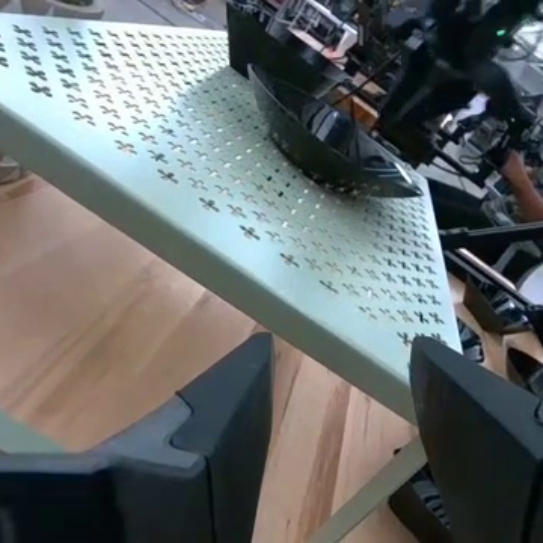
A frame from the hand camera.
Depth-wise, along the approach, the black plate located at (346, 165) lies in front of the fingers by 137 millimeters.
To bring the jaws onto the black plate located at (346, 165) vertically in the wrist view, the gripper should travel 26 millimeters up.
